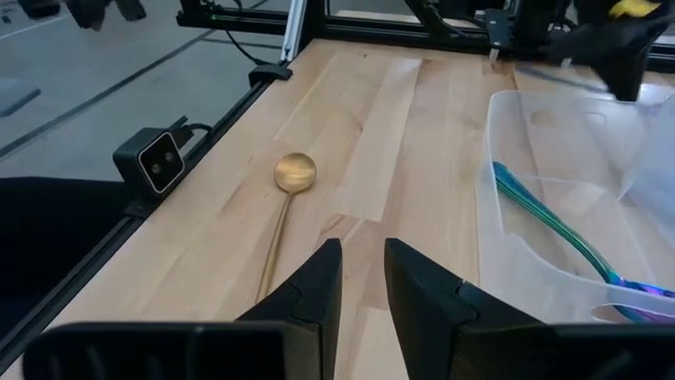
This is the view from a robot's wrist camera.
* **approach-axis distance from the jaw tips to the teal handle at [570, 239]:** 13 centimeters.
* **the teal handle at [570, 239] L/R of the jaws:** Right.
